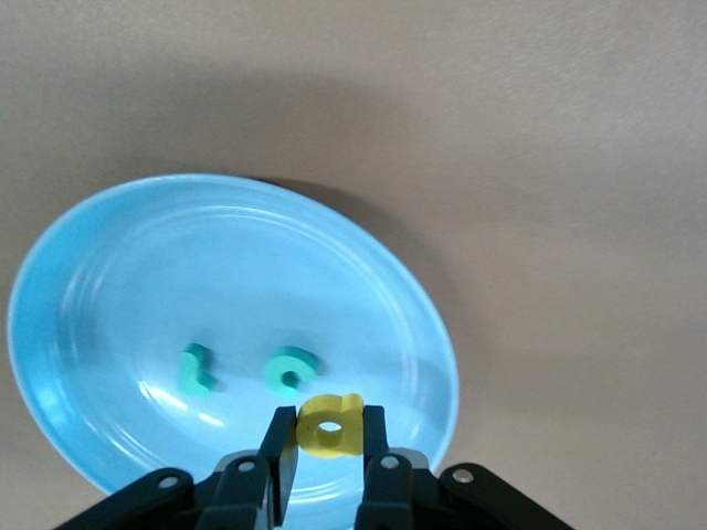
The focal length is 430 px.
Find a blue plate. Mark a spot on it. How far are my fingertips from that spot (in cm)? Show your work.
Where the fingertips would meet: at (330, 431), depth ≈ 16.4 cm
Blue plate: at (234, 265), depth ≈ 18.6 cm
Forward = object depth − fingertip depth = 18.6 − 16.4 = 2.2 cm
Right of the fingertips ≈ -4.3 cm
Down from the fingertips ≈ -6.4 cm
Total distance = √(forward² + right² + down²) = √(2.2² + (-4.3)² + (-6.4)²) = 8.0 cm
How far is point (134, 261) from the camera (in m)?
0.19
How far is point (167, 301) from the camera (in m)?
0.20
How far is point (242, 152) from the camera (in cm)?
17.0
